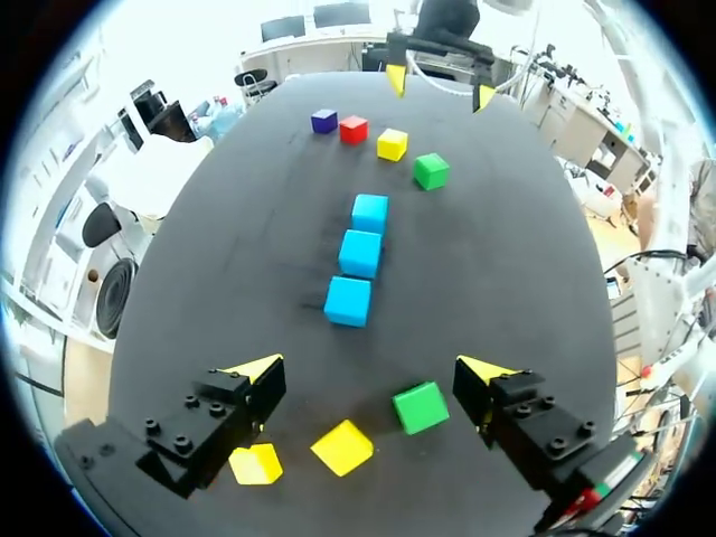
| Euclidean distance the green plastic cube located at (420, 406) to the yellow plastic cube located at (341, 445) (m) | 0.061 |
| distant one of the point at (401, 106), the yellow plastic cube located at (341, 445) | point at (401, 106) |
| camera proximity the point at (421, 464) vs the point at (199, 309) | point at (421, 464) |
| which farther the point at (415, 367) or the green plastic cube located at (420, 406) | point at (415, 367) |
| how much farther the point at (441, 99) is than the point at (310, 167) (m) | 0.114 |
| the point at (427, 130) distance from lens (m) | 0.332 |
